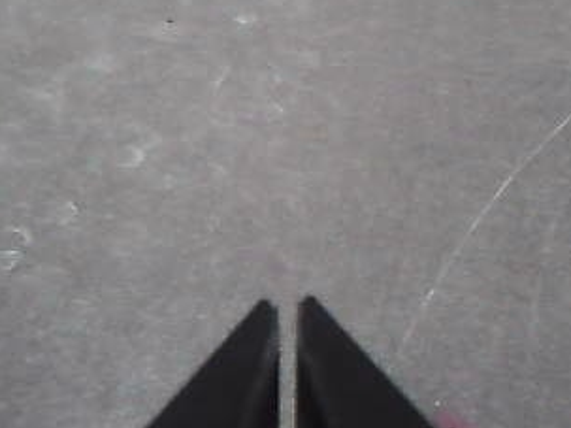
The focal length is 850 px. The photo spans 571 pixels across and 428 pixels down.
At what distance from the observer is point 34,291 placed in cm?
28.3

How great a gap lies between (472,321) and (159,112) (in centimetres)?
16.5

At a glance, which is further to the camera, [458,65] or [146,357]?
[458,65]

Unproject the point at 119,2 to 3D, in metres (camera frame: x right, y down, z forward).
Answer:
(-0.090, -0.114, 0.450)

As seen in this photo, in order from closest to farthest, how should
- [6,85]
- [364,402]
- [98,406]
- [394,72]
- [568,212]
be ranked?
[364,402] < [98,406] < [568,212] < [6,85] < [394,72]

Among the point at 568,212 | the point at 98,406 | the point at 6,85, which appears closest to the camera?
the point at 98,406

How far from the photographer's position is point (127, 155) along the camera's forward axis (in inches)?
13.55

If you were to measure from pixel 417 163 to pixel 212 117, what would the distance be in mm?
91

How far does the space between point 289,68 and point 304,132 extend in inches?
2.21

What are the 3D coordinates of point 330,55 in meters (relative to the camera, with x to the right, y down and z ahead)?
(0.023, -0.079, 0.420)

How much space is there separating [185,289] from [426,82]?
17.8 centimetres

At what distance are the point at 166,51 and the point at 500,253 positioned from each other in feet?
0.632

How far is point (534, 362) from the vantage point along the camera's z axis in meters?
0.274

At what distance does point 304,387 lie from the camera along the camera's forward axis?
0.108 metres

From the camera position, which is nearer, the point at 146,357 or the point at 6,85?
the point at 146,357

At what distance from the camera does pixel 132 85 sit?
1.265 feet

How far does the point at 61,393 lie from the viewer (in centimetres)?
25.4

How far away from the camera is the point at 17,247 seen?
299 mm

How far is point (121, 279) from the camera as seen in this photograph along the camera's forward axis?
290mm

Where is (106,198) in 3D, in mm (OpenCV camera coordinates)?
(-68, -6, 322)

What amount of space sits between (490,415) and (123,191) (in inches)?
6.13

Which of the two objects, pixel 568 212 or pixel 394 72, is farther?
pixel 394 72

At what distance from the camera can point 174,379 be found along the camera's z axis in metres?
0.260
